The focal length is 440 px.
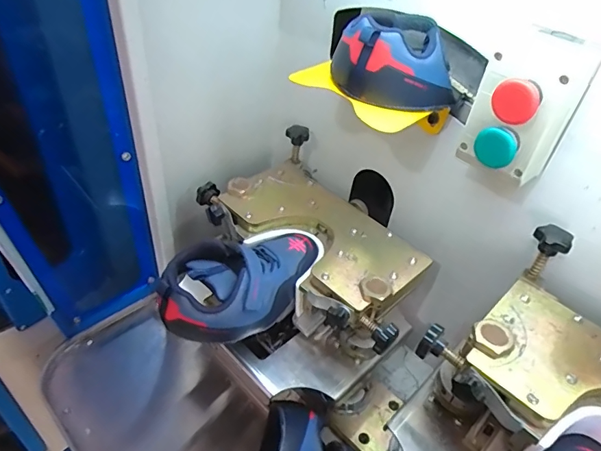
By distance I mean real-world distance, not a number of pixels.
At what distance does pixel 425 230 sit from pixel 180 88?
0.38 metres

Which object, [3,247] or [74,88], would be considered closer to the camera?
[3,247]

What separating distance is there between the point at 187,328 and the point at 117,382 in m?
0.45

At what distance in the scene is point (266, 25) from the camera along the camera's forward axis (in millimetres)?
633

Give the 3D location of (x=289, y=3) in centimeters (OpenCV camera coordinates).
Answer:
(-1.6, -31.7, 63.1)

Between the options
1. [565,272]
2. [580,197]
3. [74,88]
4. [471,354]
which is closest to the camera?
[471,354]

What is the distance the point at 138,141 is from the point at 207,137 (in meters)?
0.13

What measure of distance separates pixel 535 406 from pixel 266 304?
0.28 metres

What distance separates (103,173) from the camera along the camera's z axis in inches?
28.40

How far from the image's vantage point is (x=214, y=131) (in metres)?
0.66

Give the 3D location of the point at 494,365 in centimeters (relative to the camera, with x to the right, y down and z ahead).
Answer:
(17.4, 12.6, 39.2)

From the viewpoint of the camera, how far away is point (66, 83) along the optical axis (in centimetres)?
57.9

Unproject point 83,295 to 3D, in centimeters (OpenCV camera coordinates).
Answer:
(-36.9, 11.8, 75.2)

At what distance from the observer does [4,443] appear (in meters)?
1.27

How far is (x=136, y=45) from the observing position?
0.47m

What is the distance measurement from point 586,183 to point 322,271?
0.29 m

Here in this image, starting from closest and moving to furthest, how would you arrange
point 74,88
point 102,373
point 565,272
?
point 565,272 → point 74,88 → point 102,373

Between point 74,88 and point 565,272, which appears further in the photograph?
point 74,88

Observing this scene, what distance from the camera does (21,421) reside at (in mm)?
1018

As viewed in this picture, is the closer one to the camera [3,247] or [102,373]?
[3,247]

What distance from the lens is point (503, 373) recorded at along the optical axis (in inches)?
15.29

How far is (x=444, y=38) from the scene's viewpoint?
0.48 metres

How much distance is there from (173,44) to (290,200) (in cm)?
24.5
